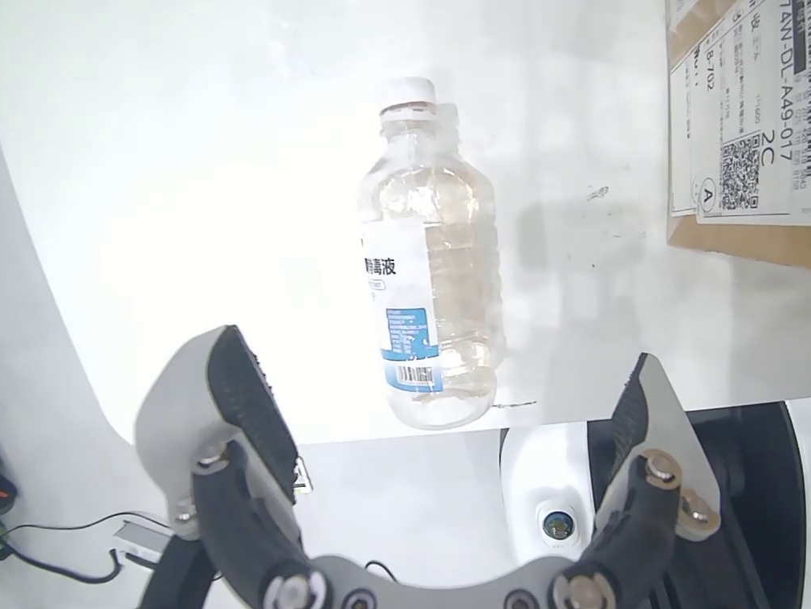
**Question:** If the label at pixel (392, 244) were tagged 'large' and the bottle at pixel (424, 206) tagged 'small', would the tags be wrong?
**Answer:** Yes

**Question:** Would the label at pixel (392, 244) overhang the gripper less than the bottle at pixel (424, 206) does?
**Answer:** Yes

